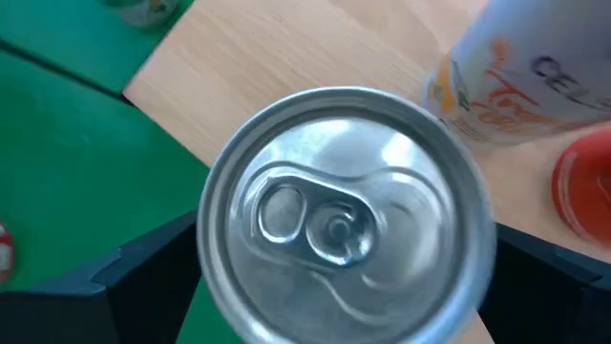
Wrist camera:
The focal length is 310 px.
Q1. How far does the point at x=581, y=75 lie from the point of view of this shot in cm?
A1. 7.5 centimeters

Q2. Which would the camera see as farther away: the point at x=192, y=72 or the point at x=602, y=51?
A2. the point at x=192, y=72

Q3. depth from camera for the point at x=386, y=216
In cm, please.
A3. 8.1 centimeters

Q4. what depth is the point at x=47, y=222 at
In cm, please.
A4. 24.9 centimeters

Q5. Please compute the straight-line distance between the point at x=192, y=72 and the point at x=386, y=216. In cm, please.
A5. 16.3 centimeters

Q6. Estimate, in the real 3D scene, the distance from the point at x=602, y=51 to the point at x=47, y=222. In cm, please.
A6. 33.6 centimeters

